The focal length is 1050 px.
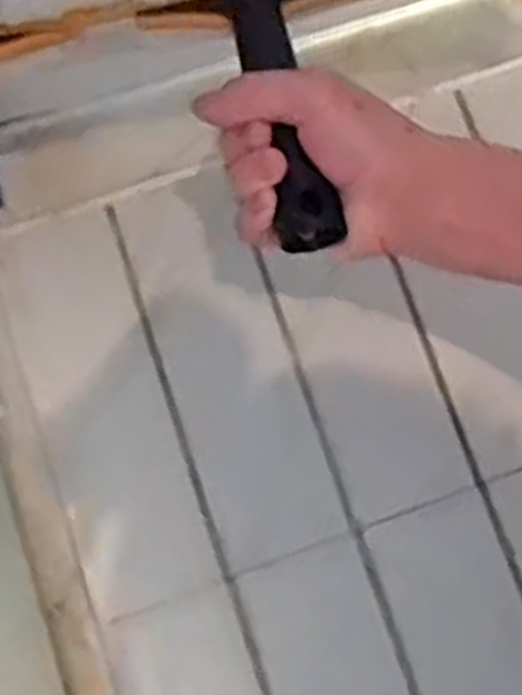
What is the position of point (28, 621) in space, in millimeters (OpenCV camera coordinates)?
(-126, 149, 596)

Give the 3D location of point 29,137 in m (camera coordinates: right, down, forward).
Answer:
(-0.145, -0.133, 0.679)

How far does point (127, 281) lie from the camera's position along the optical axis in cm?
66.5

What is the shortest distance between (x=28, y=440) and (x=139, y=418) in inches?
2.53

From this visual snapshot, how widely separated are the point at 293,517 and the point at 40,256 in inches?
8.84

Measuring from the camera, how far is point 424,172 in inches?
17.06

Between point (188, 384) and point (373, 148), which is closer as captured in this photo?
point (373, 148)

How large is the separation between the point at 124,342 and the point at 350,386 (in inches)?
5.55

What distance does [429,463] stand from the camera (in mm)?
625

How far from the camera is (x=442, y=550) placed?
24.19 inches

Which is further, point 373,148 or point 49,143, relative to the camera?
point 49,143

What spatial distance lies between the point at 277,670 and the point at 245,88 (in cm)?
33.0

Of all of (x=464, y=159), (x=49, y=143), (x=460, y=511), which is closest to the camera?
(x=464, y=159)

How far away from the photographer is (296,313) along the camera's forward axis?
649 millimetres

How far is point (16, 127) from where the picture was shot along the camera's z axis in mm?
679

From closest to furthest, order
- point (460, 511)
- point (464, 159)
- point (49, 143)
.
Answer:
point (464, 159) → point (460, 511) → point (49, 143)

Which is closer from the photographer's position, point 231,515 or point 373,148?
point 373,148

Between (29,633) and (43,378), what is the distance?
0.15m

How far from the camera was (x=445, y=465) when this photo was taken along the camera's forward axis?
0.62m

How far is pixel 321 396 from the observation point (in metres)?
0.64

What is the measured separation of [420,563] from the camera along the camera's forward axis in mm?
614

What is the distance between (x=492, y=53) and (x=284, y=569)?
357 mm

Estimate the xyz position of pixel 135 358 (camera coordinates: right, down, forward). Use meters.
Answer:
(-0.076, 0.007, 0.653)
